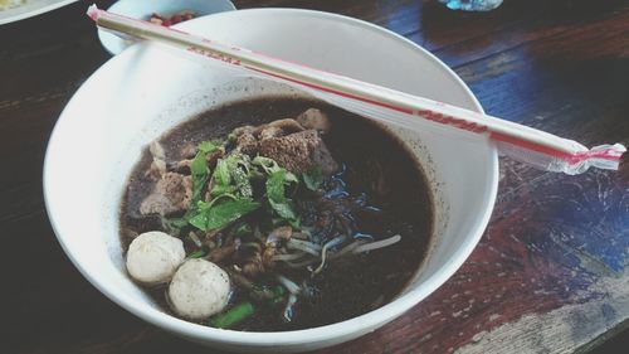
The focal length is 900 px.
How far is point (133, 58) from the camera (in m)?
0.471
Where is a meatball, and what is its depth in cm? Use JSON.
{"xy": [199, 290], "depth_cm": 40.2}
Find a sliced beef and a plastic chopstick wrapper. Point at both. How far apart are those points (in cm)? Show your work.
Sliced beef: pixel (289, 142), depth ≈ 46.0 cm
Plastic chopstick wrapper: pixel (383, 100), depth ≈ 41.9 cm
Offset in the image plane ≈ 4.8 cm
Depth offset = 46.0 - 41.9 = 4.1 cm
Distance = √(offset in the image plane² + depth offset²) = √(4.8² + 4.1²) = 6.3 cm
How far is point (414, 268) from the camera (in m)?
0.427
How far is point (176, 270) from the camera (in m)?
0.418
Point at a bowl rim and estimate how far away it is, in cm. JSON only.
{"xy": [303, 333], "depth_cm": 35.8}
